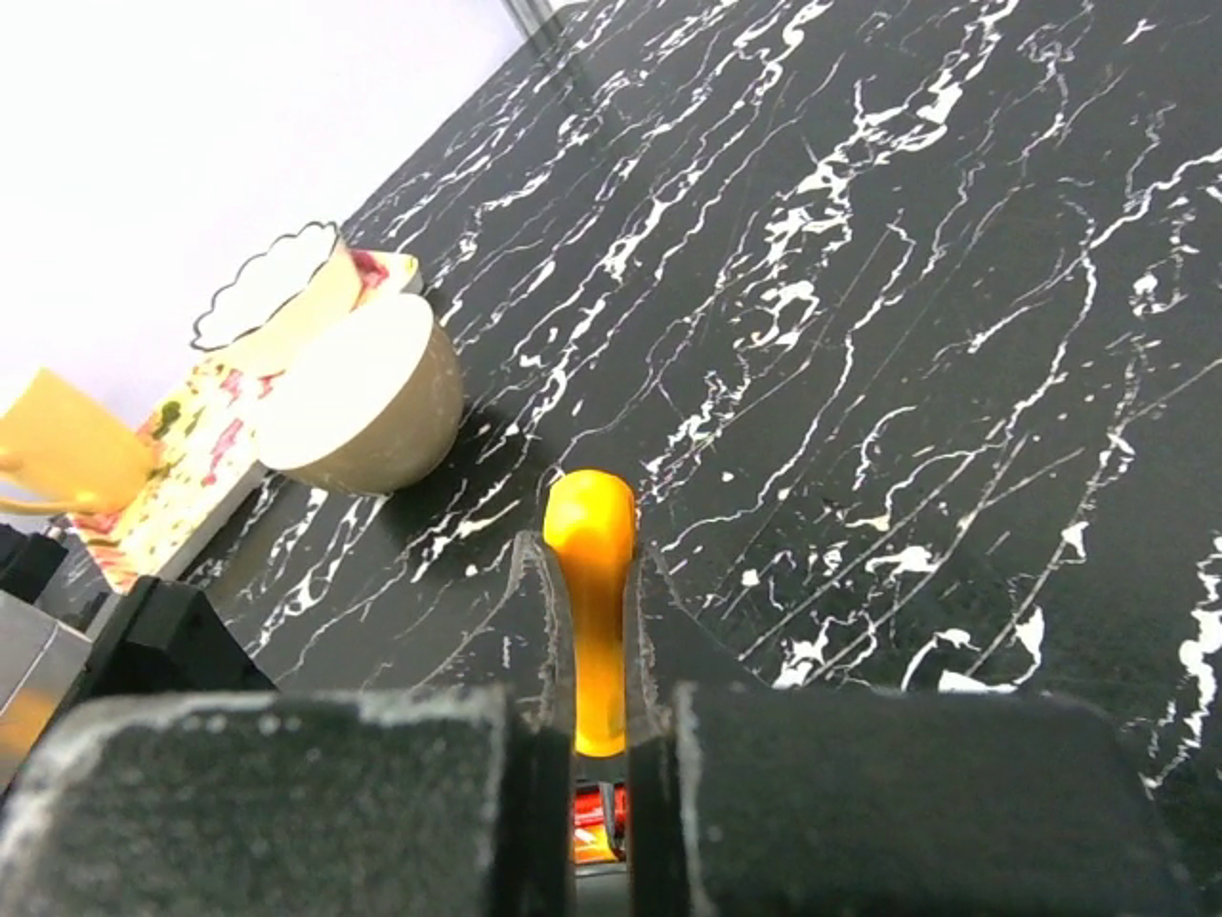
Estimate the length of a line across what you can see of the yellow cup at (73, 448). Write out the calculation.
Real span ≈ 9.1 cm
Edges: (30, 513), (103, 406)
Apparent span = √((103 − 30)² + (513 − 406)²) = 130 px
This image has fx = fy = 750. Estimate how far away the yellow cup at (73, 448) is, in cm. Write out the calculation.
Depth = focal length × real span / apparent span = 750 × 9.1 / 130 = 52.5 cm
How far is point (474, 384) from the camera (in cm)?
43.3
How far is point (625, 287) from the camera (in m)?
0.417
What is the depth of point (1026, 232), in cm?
30.0
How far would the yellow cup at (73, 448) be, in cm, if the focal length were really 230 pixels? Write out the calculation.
Depth = focal length × real span / apparent span = 230 × 9.1 / 130 = 16.1 cm
